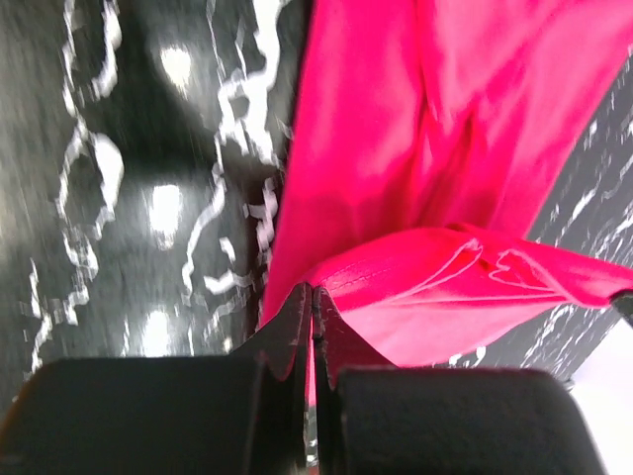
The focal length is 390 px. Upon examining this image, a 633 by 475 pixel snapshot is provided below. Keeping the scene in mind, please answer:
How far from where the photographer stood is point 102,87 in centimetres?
12.7

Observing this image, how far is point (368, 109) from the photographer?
17.7 cm

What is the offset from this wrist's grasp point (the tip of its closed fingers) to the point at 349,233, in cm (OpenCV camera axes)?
(1.9, -2.4, 5.9)

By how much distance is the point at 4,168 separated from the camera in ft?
0.42

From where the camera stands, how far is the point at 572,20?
0.671 ft

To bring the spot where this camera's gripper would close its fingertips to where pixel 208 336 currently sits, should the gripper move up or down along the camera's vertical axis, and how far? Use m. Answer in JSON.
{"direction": "down", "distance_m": 0.034}

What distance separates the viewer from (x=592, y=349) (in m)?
0.67

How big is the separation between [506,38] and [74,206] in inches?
8.25

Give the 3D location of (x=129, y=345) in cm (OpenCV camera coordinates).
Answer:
(-9.5, 5.3, 19.2)

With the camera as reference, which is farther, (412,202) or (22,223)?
(412,202)

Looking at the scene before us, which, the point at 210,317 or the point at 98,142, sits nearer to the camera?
the point at 98,142

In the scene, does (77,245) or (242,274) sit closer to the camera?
(77,245)

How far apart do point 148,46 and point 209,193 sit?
60 millimetres

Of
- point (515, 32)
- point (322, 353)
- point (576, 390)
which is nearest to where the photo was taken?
point (322, 353)

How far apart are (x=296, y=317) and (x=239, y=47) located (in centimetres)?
10.1

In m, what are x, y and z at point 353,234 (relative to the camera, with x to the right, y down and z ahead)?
(0.019, -0.004, 0.209)

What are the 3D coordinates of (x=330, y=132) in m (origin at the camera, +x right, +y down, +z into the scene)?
(0.006, -0.049, 0.174)

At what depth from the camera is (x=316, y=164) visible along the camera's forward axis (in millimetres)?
180

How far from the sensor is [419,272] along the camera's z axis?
0.627 feet

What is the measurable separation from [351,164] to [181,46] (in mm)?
91

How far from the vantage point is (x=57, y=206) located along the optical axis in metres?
0.14

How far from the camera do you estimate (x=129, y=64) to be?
0.416 ft

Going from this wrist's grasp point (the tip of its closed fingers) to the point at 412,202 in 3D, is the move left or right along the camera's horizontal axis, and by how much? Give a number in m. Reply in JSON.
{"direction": "right", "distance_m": 0.056}

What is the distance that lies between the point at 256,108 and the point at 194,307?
0.344 feet

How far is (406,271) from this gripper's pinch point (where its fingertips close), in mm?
60

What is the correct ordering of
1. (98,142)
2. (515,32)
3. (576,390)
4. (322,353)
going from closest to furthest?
(322,353)
(98,142)
(515,32)
(576,390)

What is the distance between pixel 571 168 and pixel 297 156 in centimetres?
24.1
